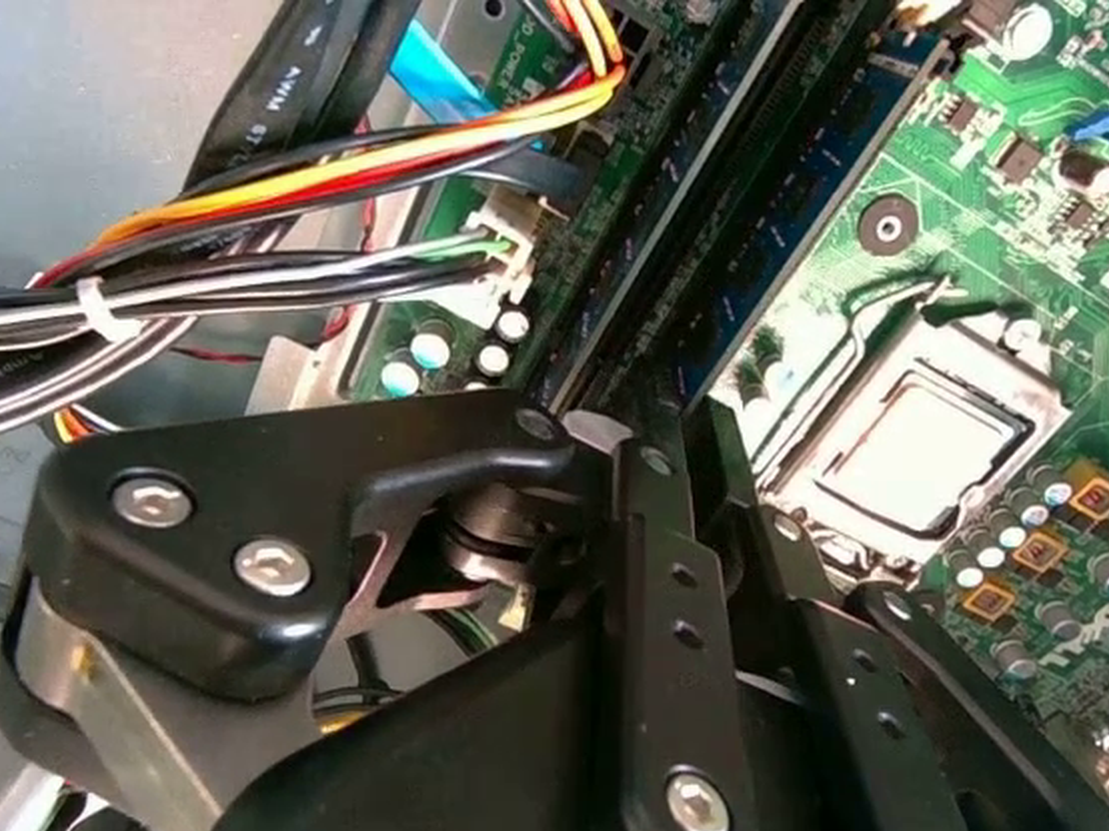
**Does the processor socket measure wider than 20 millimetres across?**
yes

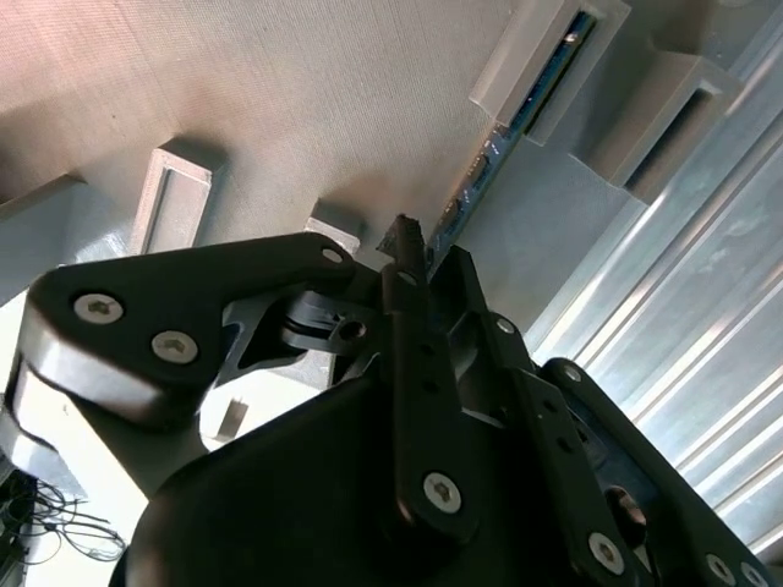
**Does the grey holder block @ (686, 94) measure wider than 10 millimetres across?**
yes

